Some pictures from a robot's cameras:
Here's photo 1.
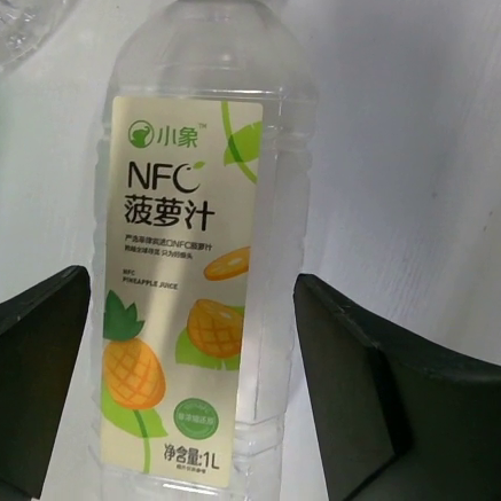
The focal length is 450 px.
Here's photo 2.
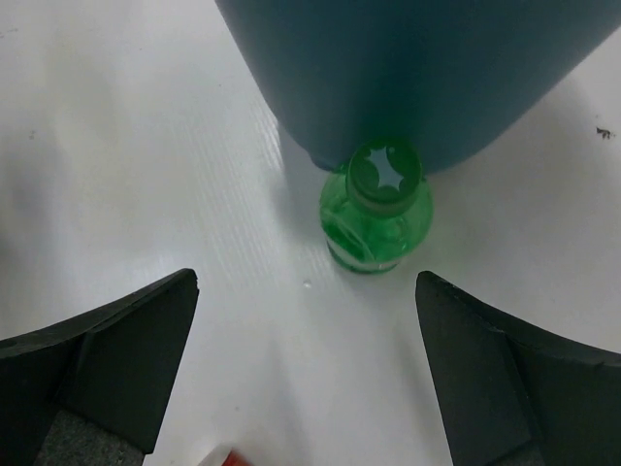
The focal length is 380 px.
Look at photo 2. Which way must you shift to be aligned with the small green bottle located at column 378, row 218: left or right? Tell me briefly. Pretty sure it's right.
